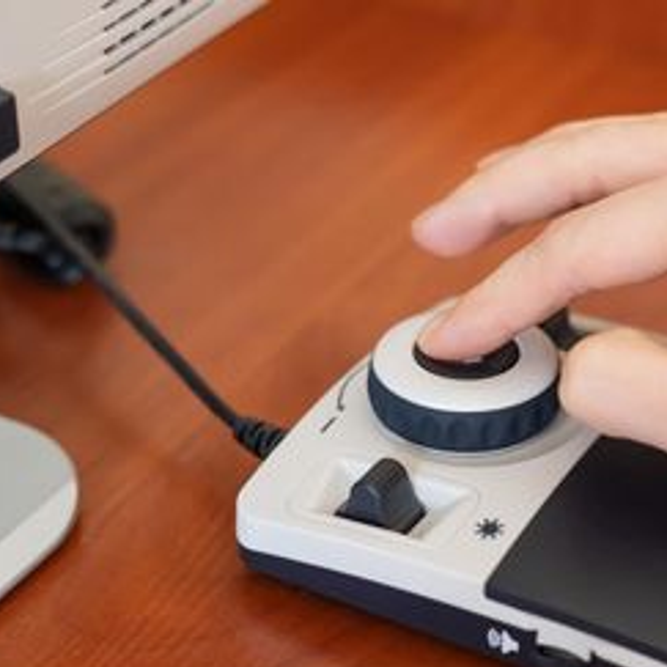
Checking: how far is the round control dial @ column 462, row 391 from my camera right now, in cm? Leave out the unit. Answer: 62.9
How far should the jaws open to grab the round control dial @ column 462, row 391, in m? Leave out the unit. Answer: 0.043
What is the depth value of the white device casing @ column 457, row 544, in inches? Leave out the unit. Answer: 23.9
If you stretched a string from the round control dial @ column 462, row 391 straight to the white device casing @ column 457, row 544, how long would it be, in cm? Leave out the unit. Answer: 4.1
